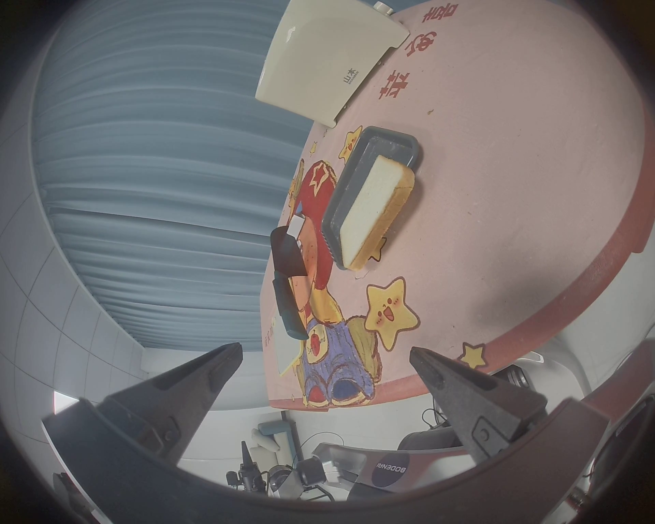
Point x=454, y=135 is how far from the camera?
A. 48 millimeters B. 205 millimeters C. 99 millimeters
C.
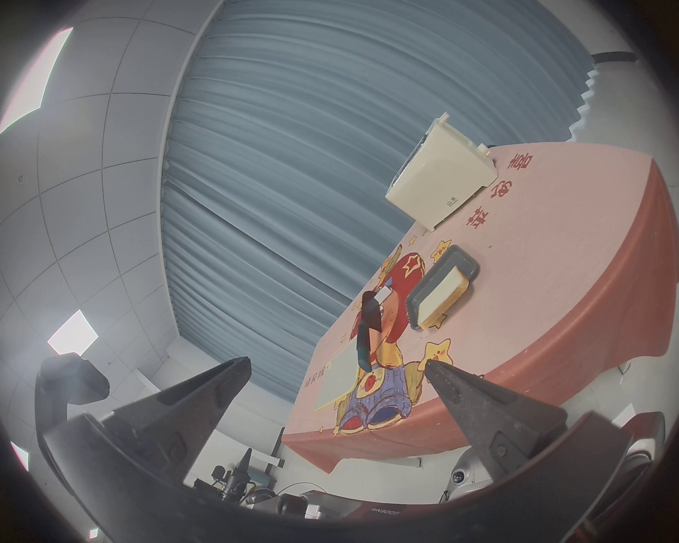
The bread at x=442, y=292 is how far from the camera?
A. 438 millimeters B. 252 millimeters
B.
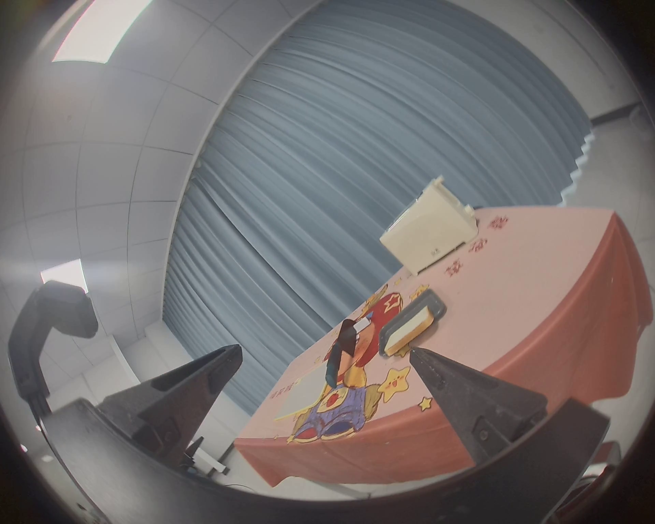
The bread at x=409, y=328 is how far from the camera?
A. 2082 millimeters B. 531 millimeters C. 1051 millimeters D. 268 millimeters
D.
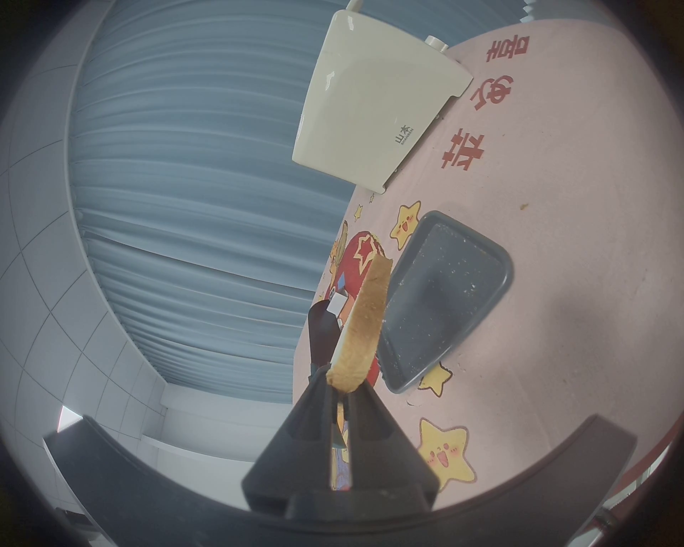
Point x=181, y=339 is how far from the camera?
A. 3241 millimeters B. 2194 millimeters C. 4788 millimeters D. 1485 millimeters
D.
